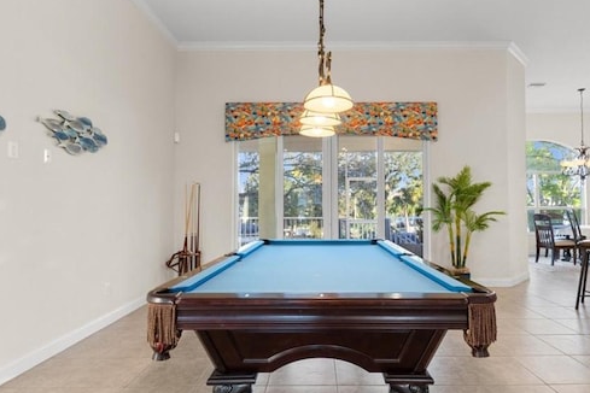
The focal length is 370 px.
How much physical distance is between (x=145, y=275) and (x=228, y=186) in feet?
5.22

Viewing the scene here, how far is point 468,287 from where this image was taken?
4.26 ft

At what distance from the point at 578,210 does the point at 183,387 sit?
9329mm

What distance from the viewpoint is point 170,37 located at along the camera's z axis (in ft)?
16.6

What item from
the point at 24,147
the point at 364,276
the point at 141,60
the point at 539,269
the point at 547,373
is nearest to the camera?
the point at 364,276

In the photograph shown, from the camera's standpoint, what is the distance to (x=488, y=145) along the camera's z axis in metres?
4.99

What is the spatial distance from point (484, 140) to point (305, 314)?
4753mm

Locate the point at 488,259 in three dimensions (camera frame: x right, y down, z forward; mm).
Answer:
(2714, 890, 4905)

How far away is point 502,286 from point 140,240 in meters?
4.69

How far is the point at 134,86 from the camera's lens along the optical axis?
163 inches

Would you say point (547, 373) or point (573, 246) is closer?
point (547, 373)

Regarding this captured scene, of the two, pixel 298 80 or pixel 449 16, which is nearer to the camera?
pixel 449 16

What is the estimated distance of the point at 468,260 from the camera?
4.94 metres

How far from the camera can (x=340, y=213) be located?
17.2ft

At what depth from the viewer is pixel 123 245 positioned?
12.6ft

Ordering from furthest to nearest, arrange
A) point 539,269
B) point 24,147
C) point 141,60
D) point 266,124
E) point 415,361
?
point 539,269 → point 266,124 → point 141,60 → point 24,147 → point 415,361

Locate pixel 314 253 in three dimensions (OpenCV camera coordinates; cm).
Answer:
(14, 40, 254)

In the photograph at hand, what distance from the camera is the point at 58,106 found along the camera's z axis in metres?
3.01

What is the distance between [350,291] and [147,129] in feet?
12.4

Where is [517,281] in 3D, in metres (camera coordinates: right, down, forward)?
(3.19, 1.22, 4.97)

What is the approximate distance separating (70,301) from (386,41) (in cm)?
472

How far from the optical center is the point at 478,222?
4.71 meters

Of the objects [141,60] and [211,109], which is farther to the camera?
[211,109]
